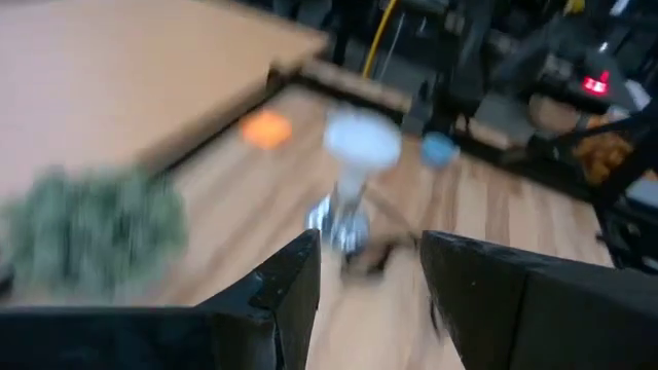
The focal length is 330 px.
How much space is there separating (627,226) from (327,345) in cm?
65.4

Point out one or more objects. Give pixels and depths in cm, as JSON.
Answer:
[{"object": "lightbulb", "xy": [361, 146], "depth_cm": 36.0}]

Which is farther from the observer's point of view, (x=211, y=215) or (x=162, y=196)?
(x=211, y=215)

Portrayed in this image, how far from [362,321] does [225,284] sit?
0.542ft

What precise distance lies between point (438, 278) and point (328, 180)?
0.48 m

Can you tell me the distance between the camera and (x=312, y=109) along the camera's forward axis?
73.8cm

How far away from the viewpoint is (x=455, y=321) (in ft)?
0.28

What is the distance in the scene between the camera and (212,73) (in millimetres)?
792

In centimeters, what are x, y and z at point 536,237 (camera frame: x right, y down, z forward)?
(33.8, 8.4, 54.5)

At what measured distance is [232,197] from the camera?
19.71 inches

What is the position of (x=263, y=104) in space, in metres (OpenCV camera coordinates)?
(-0.146, -0.179, 0.715)

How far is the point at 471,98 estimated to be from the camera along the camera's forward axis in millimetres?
640

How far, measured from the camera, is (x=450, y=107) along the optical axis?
2.260 feet

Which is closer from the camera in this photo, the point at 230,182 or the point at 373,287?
the point at 373,287

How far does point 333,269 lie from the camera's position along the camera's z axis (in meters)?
0.43

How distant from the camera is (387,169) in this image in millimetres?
620

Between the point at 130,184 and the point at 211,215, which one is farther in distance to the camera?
the point at 211,215

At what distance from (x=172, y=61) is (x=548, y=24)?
778 millimetres
